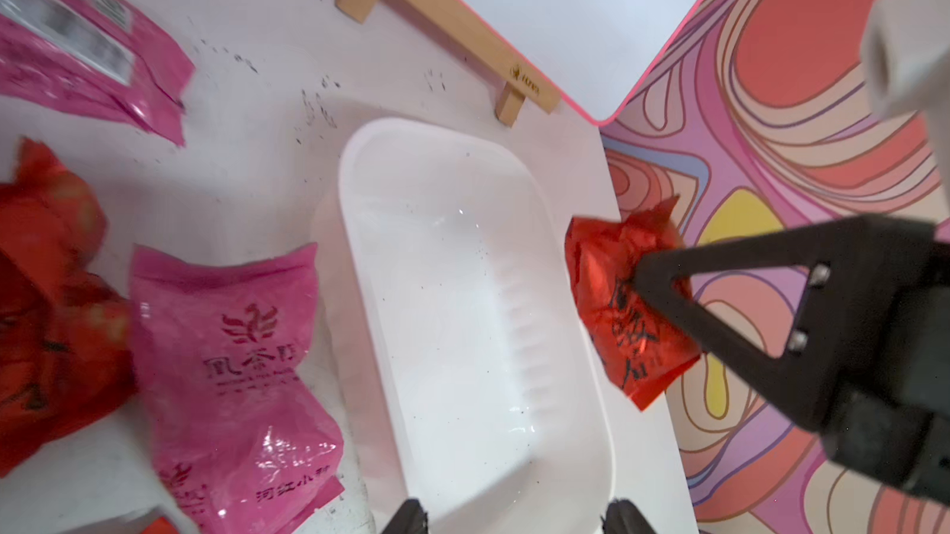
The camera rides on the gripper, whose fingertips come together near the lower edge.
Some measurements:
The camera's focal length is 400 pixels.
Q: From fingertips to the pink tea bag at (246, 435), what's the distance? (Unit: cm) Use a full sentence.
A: Distance from the claw tips to the pink tea bag at (246, 435) is estimated at 11.2 cm.
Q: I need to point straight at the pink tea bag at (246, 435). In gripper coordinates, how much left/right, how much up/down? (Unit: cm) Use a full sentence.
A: In the tool frame, pointing the fingers straight at the pink tea bag at (246, 435) calls for a shift of 9.9 cm to the left and 2.1 cm down.
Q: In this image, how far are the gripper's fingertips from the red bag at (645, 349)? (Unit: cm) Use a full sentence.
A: From the end effector fingertips to the red bag at (645, 349) it is 10.9 cm.
